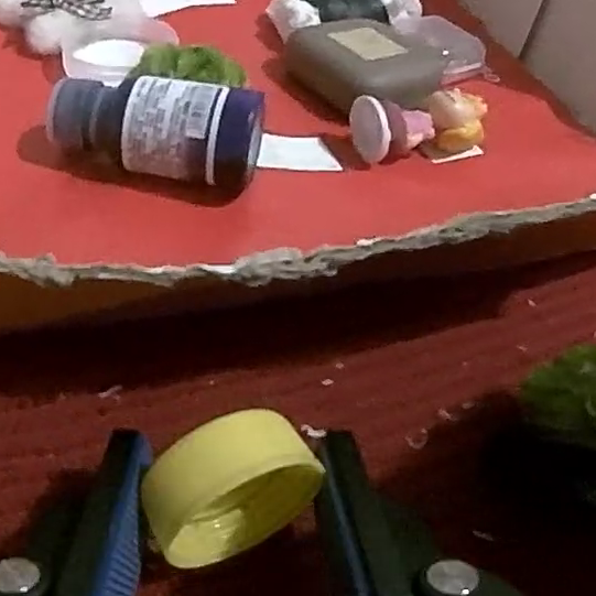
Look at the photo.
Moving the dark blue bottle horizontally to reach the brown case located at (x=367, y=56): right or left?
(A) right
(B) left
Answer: A
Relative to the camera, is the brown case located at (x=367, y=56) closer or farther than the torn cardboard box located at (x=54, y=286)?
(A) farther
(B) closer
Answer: A
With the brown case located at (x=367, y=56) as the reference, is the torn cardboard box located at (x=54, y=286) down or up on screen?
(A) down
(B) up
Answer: A
